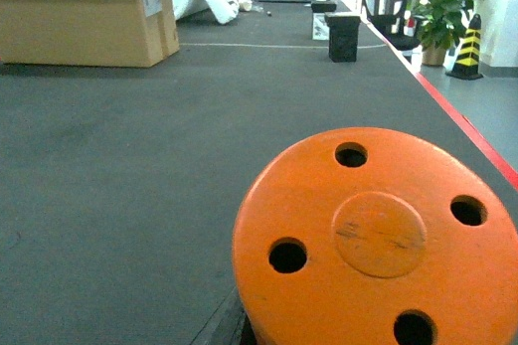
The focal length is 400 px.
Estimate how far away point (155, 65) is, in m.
1.188
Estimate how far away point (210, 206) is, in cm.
52.9
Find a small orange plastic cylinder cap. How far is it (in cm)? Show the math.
Pixel: (379, 256)
Opposite edges: (247, 312), (511, 221)
Apparent size = √((511 − 247)² + (312 − 221)²) = 279 px
True size ≈ 4.6 cm
Depth = focal length × true size / apparent size = 400 × 4.6 / 279 = 6.6 cm
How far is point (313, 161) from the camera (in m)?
0.070
